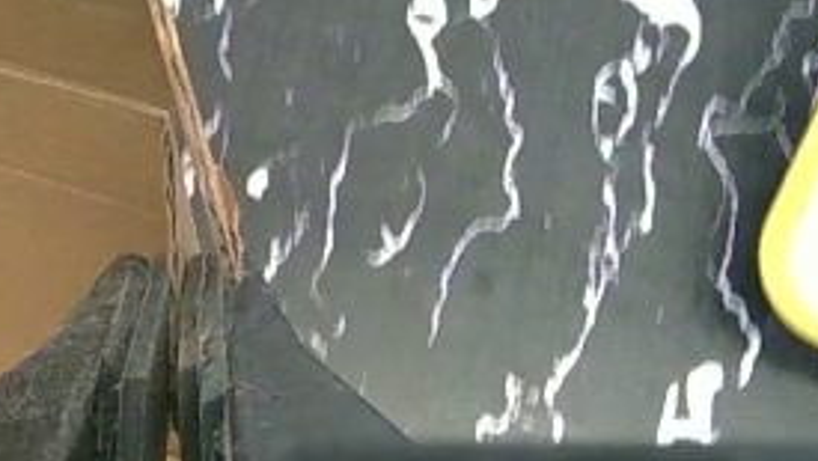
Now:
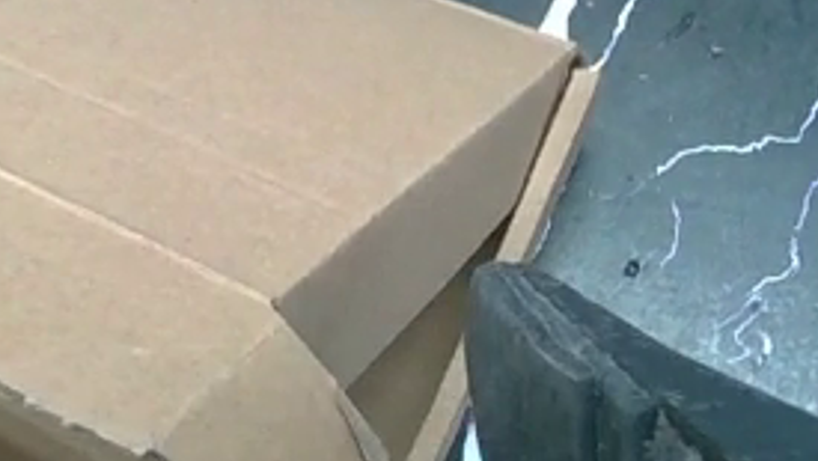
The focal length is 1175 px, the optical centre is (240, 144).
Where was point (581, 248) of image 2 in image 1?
out of view
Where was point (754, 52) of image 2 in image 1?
out of view
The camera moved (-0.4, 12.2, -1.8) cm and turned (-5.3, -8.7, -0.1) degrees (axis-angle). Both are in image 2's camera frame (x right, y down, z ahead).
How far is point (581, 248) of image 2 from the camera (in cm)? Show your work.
In image 1: out of view, so can't triangulate
Estimated depth ≈ 27.2 cm
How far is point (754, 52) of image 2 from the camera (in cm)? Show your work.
In image 1: out of view, so can't triangulate
Estimated depth ≈ 27.5 cm
